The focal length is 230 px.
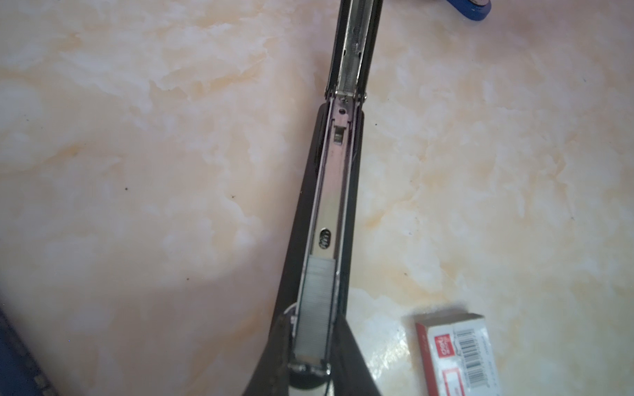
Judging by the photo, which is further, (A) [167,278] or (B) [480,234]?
(B) [480,234]

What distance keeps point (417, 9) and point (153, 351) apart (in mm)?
313

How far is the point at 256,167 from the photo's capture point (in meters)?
0.147

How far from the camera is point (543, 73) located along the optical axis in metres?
0.235

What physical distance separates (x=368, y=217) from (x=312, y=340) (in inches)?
3.52

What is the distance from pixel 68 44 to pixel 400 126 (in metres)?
0.228

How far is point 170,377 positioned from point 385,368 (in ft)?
0.362

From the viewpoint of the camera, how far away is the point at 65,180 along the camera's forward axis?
0.122 m

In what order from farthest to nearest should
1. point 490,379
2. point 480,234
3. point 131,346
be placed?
point 480,234, point 490,379, point 131,346

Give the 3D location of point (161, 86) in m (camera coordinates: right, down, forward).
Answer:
(-0.101, -0.068, 0.147)

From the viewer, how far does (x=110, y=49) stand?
0.147 m

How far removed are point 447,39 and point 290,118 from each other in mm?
175

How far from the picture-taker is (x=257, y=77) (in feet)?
0.539

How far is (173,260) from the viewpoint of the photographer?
123 mm

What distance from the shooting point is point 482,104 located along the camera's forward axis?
0.205m

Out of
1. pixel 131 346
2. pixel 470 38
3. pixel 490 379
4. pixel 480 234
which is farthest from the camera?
pixel 470 38

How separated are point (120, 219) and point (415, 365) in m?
0.181

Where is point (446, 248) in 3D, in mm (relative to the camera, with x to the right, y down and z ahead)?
(86, 31, 160)

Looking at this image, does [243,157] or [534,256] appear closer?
[243,157]

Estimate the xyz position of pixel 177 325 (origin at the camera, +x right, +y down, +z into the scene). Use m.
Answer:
(-0.070, 0.060, 0.116)

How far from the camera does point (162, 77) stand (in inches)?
5.86

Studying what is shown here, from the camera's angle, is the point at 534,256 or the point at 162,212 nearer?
the point at 162,212

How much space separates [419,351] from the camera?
0.138 metres
